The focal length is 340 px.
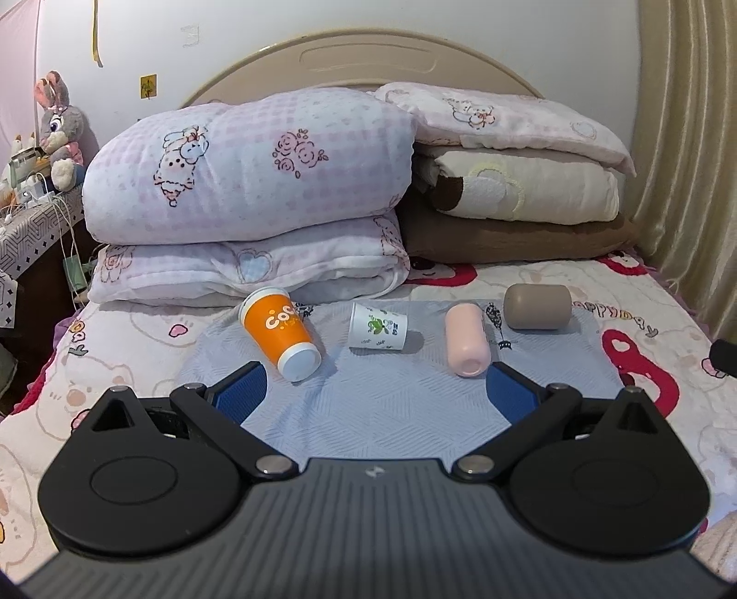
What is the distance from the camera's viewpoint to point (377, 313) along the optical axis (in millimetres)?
489

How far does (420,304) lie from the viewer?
23.70 inches

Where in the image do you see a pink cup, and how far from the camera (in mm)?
(466,340), 450 mm

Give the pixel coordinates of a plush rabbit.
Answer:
(58, 125)

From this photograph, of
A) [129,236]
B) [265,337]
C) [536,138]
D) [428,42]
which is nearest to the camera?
[265,337]

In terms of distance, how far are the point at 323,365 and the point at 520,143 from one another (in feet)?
1.925

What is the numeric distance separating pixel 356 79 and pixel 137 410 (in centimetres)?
104.0

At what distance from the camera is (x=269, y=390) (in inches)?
17.30

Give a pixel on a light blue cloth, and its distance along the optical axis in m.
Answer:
(378, 406), 0.422 m

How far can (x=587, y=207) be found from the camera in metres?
0.676

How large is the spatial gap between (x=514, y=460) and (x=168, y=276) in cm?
62.1

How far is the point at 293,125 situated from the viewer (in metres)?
0.492

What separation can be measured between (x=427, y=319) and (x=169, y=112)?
691 mm

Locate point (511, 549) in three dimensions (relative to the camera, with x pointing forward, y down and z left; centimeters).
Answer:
(3.8, 4.1, -2.1)

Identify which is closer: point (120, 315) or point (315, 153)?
point (315, 153)

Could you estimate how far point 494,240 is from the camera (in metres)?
0.713

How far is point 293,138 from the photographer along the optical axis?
48.7 centimetres

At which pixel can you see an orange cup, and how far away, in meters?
(280,333), 0.450 meters

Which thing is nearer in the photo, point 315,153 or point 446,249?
point 315,153

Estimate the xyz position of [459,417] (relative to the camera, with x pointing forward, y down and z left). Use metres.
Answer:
(0.404, 0.166, -0.110)

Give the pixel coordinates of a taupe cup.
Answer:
(537, 307)

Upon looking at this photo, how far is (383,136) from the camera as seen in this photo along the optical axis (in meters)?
0.507
